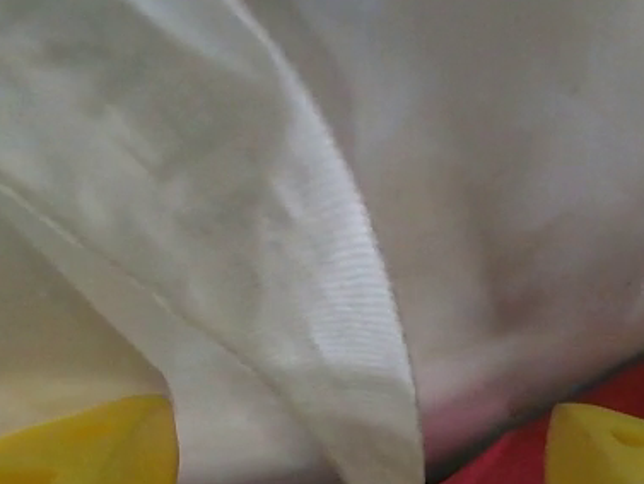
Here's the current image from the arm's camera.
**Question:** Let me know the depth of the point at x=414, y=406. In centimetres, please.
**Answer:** Roughly 9.9 centimetres.

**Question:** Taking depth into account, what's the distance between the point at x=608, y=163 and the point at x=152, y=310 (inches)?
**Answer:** I'd say 2.2 inches.

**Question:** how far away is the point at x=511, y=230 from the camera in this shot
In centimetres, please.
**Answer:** It's roughly 8.3 centimetres from the lens.

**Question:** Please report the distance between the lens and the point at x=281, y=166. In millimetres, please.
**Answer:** The depth is 67 millimetres.

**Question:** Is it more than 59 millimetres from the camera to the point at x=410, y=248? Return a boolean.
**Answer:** true

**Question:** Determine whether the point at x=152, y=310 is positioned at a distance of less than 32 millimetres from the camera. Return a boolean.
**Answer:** false

